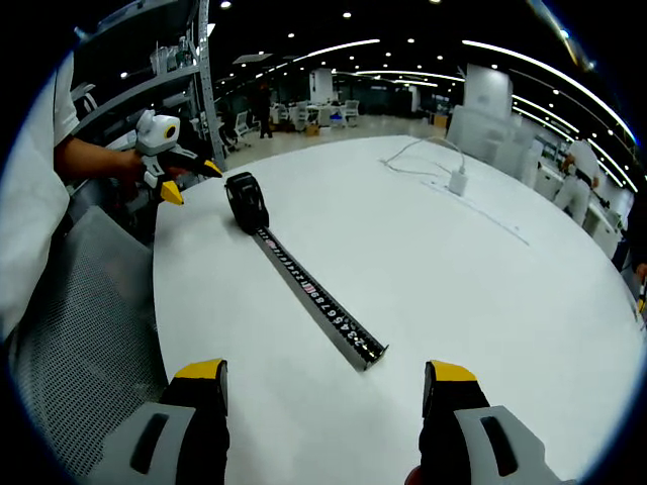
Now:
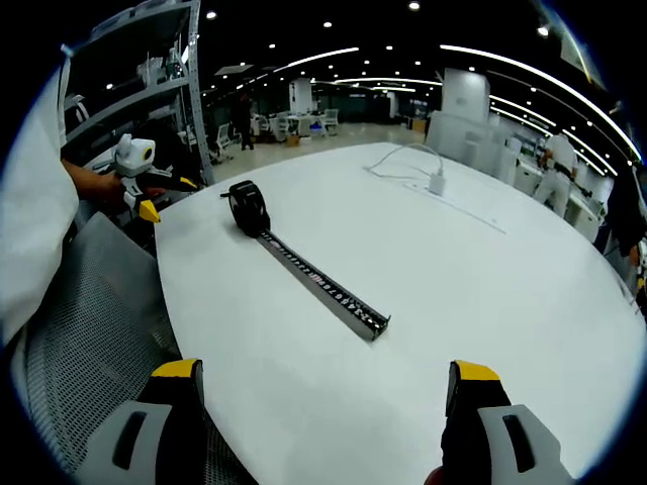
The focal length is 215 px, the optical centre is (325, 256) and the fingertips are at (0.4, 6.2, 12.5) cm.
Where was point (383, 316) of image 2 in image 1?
[380, 344]
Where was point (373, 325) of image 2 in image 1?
[367, 353]
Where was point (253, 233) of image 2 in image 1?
[249, 230]
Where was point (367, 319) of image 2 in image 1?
[361, 345]
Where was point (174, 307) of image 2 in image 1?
[161, 308]
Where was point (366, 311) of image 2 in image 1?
[361, 335]
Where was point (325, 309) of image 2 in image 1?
[315, 324]
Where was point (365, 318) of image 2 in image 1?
[359, 344]
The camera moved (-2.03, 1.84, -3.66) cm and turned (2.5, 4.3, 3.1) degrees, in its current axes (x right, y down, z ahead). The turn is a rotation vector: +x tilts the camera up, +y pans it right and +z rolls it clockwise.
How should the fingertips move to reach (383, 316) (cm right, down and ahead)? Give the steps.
In image 1: (380, 344)
Lens distortion: small
With the camera's turn undone = (380, 344) rotated by (-2.5, -4.3, -3.1) degrees = (369, 351)
Parallax in y = 351 - 316 = 35 px
Pixels from centre = 351 - 256 = 95 px
Depth = (focal length * move down - pixels from centre * move ahead) / parallax = (215 * 1.84 - 95 * (-3.66)) / 35 = (395.6 - (-347.7)) / 35 = 743.3 / 35 = 21.2 cm
Right of the camera ≈ 6.1 cm
Down from the camera ≈ 6.4 cm
From the fingertips = (right, down, depth) - fingertips = (6.1, 6.4, 21.2) - (0.4, 6.2, 12.5) = (5.7, 0.2, 8.7) cm
Between the fingers? no
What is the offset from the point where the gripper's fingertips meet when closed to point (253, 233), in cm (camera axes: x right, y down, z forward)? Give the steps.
In image 1: (249, 230)
Lens distortion: small
With the camera's turn undone = (249, 230) rotated by (-2.5, -4.3, -3.1) degrees = (230, 244)
Parallax in x = 230 - 253 = -23 px
Pixels from centre = 230 - 325 = -95 px
Depth = (focal length * move right - pixels from centre * move ahead) / parallax = (215 * (-2.03) - (-95) * (-3.66)) / (-23) = (-436.45 - 347.7) / (-23) = -784.15 / (-23) = 34.1 cm
Right of the camera ≈ -12.1 cm
Down from the camera ≈ -3.7 cm
From the fingertips = (right, down, depth) - fingertips = (-12.1, -3.7, 34.1) - (0.4, 6.2, 12.5) = (-12.5, -9.9, 21.6) cm
Between the fingers? no
